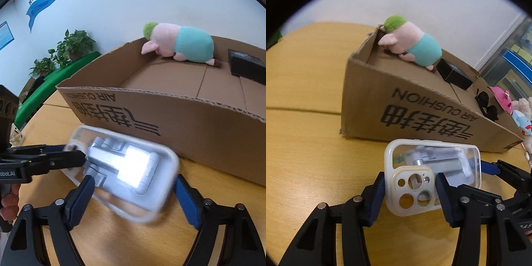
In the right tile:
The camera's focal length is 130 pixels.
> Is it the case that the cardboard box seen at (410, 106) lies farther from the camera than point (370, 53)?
No
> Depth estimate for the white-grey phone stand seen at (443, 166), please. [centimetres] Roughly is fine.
12 cm
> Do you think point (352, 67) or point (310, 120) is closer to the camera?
Point (352, 67)
